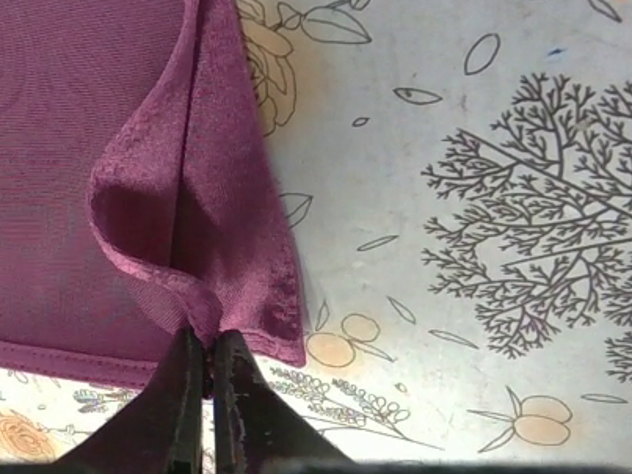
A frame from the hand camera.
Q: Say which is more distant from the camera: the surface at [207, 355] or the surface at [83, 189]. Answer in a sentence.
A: The more distant is the surface at [83, 189].
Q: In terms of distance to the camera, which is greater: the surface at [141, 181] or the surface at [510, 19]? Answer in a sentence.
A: That would be the surface at [141, 181].
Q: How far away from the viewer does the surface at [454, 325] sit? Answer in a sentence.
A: That's 14.5 cm.
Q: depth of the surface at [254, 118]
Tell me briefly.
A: About 13.1 cm.
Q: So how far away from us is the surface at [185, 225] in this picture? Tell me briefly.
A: Roughly 15.1 cm from the viewpoint.
